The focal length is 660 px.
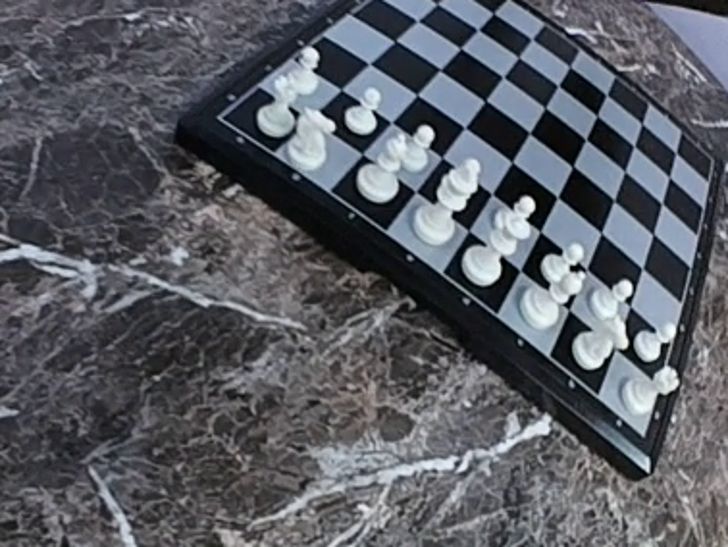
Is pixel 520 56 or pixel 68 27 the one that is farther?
pixel 520 56

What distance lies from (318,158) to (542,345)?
0.134 meters

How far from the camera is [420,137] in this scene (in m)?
0.312

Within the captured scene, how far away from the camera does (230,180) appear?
308mm

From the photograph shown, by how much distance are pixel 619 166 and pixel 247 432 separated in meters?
0.282

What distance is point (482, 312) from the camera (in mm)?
298

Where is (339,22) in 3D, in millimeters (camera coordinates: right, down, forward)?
(-11, -148, 372)

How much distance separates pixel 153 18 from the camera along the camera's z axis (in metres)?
0.350

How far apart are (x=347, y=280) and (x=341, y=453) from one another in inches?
3.19

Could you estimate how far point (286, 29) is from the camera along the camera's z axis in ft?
1.242

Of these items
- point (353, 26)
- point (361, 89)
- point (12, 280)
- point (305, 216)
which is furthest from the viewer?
point (353, 26)

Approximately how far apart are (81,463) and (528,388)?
0.196 meters

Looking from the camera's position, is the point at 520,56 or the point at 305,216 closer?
the point at 305,216

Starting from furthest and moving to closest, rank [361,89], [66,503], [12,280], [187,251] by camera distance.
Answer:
[361,89]
[187,251]
[12,280]
[66,503]

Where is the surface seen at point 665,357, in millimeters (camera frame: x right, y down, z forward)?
(162, 41, 327)

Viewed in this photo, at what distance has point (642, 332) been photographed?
0.324 m

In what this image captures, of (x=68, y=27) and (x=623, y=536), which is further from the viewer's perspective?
(x=68, y=27)

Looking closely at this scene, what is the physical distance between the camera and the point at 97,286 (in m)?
0.259

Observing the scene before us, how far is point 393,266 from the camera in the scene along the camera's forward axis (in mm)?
298

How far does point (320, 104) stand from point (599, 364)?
0.617 feet

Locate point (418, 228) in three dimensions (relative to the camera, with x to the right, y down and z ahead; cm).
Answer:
(2.5, -2.1, 30.2)

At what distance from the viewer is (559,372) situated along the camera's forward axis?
29.7 cm

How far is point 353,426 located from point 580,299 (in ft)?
0.449
